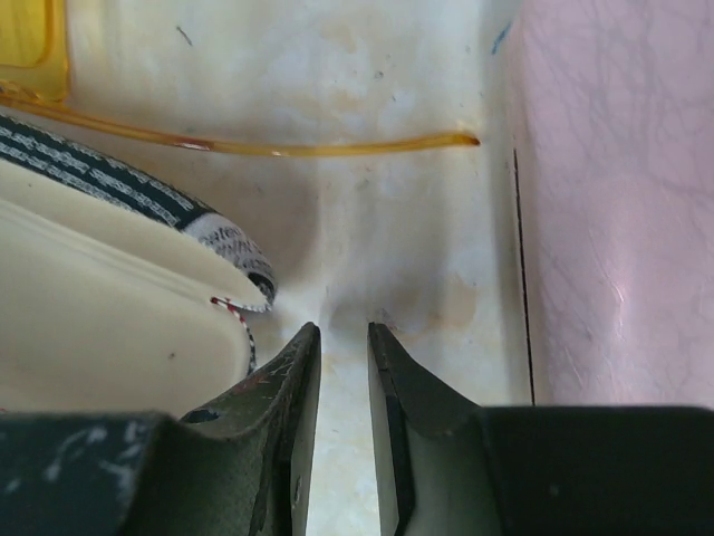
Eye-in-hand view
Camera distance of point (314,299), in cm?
15.6
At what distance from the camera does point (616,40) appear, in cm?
8.6
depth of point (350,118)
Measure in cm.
13.7
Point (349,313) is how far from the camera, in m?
0.154
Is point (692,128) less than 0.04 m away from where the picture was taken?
no
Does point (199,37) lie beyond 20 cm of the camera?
no
